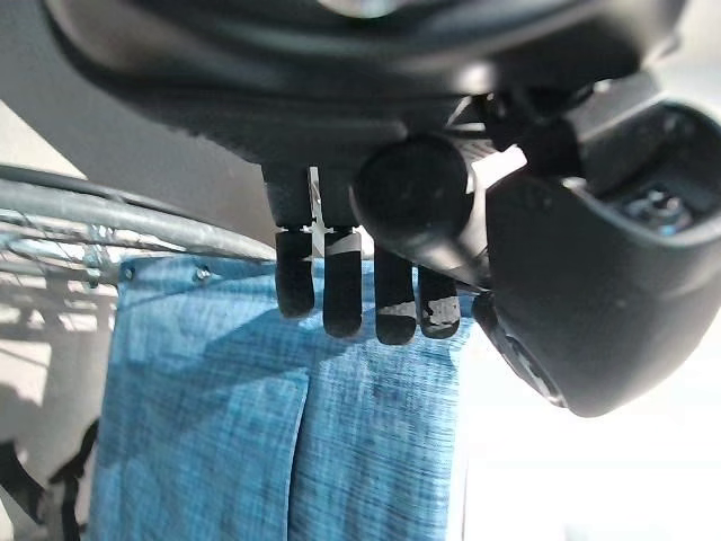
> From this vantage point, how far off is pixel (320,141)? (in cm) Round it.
7 centimeters
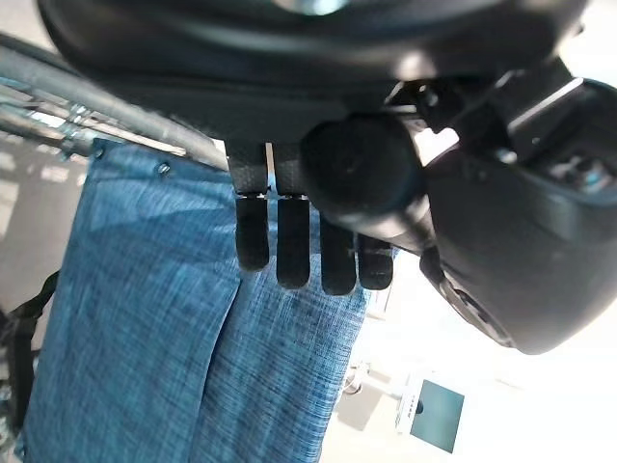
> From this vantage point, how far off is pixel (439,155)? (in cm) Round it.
6 centimeters
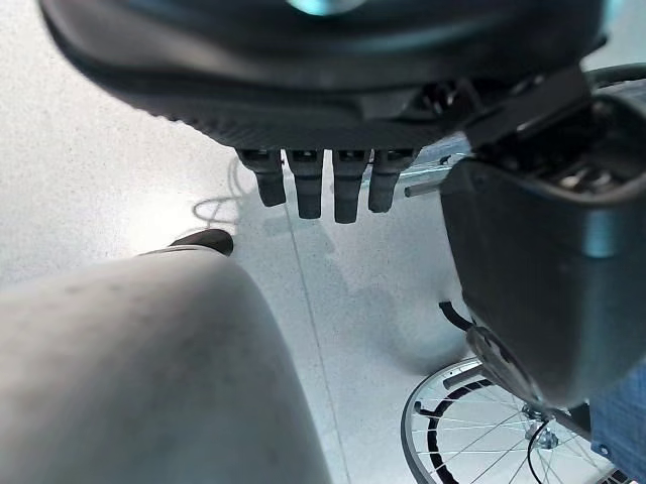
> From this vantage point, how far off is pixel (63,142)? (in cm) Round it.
49 centimeters
